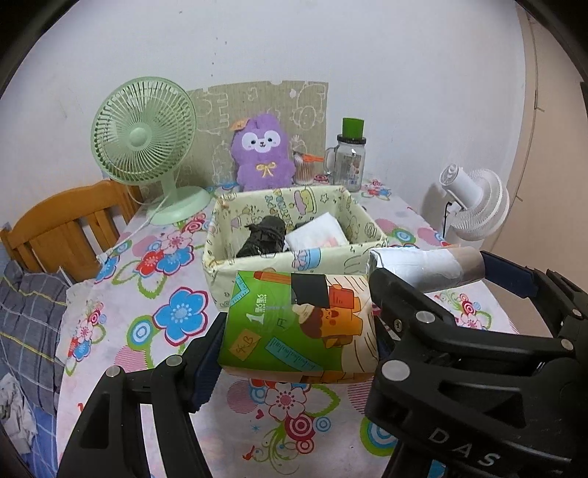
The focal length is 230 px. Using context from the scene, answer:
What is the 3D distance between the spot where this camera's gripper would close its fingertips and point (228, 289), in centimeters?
11.0

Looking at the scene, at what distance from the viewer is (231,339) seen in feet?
0.30

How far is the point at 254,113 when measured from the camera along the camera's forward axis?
0.50m

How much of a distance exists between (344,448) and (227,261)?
0.694 ft

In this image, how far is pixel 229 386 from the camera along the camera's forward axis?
0.20 meters

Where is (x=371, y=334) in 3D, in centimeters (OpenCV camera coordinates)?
(3.4, 3.5, 9.5)

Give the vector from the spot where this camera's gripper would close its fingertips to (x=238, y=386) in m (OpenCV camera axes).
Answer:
(-0.060, 0.100, 0.072)

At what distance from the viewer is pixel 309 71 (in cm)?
44.3

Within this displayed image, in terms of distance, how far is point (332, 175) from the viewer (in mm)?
550

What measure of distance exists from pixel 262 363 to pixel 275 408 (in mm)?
144

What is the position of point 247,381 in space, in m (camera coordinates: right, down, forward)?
(-0.051, 0.130, 0.208)

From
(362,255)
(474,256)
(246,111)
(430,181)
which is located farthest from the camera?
(430,181)

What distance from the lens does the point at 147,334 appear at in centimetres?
24.0

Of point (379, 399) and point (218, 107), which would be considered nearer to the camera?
point (379, 399)

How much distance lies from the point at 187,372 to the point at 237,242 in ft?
0.99

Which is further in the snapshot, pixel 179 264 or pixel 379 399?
pixel 179 264

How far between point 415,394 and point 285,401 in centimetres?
19.2

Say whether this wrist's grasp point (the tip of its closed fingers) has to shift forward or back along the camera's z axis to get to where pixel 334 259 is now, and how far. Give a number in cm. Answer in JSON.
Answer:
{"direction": "forward", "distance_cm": 9.0}

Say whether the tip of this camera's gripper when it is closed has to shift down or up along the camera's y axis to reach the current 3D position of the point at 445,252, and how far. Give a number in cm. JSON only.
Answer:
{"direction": "up", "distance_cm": 3.8}

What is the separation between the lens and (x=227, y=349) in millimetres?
89

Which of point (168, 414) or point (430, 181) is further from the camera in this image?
point (430, 181)

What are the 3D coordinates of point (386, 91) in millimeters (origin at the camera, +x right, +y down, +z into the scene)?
(267, -493, 501)

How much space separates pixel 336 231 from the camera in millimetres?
283

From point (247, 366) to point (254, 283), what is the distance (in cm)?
4.1

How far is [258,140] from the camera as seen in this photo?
46.8 cm

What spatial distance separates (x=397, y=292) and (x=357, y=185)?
497mm

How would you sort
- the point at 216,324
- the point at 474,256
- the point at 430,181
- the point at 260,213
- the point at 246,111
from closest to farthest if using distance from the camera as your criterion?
the point at 216,324 < the point at 474,256 < the point at 260,213 < the point at 246,111 < the point at 430,181
